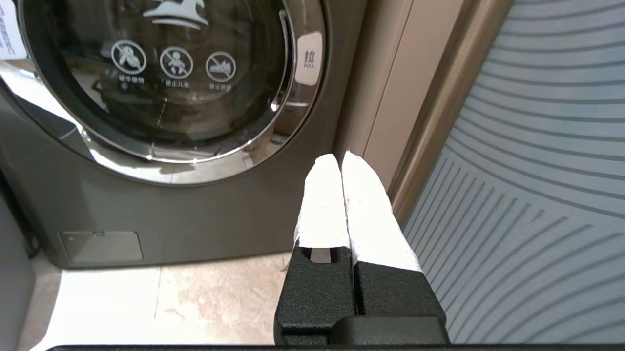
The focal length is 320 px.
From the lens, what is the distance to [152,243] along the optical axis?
0.759 meters

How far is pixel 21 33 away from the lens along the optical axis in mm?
454

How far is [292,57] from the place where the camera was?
1.903ft

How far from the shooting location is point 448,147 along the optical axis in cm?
35.9

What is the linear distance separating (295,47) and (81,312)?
0.737 metres

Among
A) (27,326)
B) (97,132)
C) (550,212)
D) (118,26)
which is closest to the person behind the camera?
(550,212)

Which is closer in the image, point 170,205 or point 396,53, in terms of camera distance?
point 396,53

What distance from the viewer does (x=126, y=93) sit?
1.788ft

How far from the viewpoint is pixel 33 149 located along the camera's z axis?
1.857ft

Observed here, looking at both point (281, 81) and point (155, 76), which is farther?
point (281, 81)

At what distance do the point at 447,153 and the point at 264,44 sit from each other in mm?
384

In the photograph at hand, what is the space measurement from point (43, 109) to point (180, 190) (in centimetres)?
27.1

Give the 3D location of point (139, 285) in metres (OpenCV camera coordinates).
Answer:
(-0.424, 0.267, 0.771)

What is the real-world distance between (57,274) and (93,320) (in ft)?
0.542

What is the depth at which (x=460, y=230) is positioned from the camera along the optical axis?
0.356 m

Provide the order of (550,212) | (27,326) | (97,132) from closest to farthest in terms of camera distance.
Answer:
(550,212) < (97,132) < (27,326)

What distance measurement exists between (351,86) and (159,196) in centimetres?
48.8

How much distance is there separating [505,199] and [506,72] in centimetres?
14.2

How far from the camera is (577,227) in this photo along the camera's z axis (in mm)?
354

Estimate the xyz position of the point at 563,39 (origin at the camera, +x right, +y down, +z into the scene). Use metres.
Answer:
(0.265, -0.146, 0.326)

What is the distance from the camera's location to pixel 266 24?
1.808 ft

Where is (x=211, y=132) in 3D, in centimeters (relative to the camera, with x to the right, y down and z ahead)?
(-20.1, -9.1, 63.0)
